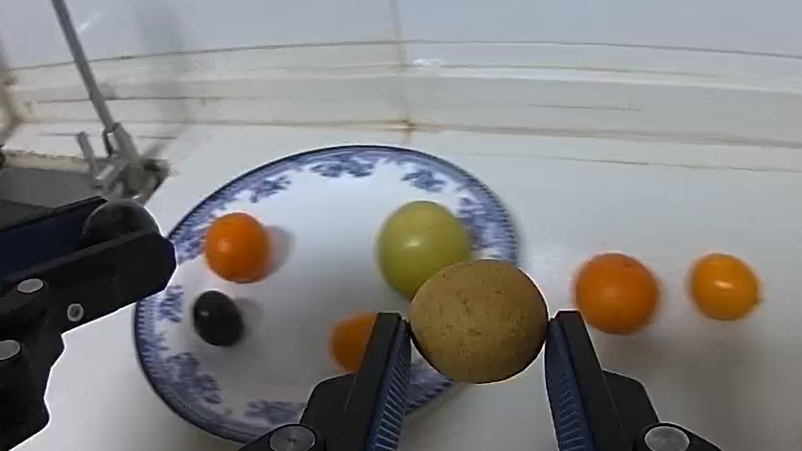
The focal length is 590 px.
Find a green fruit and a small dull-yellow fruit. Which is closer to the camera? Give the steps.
Green fruit: at (422, 239), depth: about 27.4 cm
Small dull-yellow fruit: at (481, 317), depth: about 11.2 cm
Comparison: 11.2 < 27.4
Answer: small dull-yellow fruit
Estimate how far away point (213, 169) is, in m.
0.410
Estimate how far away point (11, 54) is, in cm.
49.2
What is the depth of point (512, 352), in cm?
11.3
